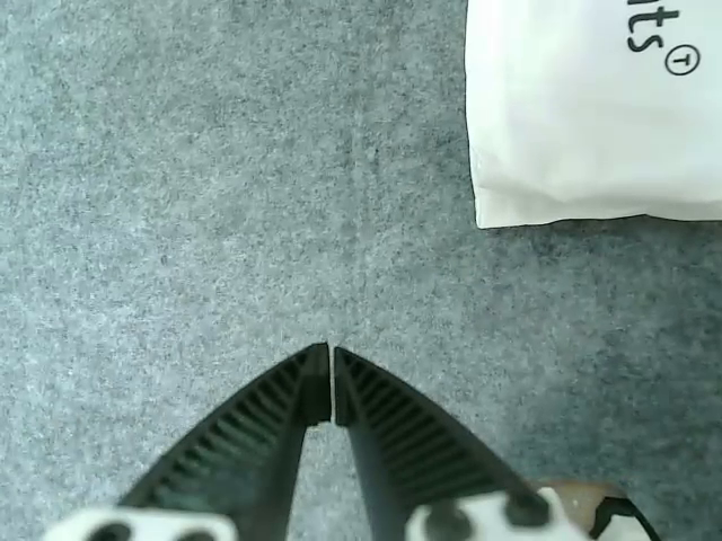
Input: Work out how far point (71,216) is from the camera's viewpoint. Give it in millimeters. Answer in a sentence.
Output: The depth of point (71,216) is 265 millimeters.
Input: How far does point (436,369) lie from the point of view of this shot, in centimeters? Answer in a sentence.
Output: The camera sees point (436,369) at a depth of 23.3 centimeters.
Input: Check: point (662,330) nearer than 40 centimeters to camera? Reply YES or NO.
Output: YES.
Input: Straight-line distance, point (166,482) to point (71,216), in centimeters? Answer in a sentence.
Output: The estimated distance from point (71,216) to point (166,482) is 22.4 centimeters.
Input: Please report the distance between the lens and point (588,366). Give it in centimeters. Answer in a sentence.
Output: From where the picture was taken, point (588,366) is about 22.2 centimeters away.
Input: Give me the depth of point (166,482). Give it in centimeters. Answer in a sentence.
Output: From the viewpoint of this photo, point (166,482) is 8.5 centimeters away.
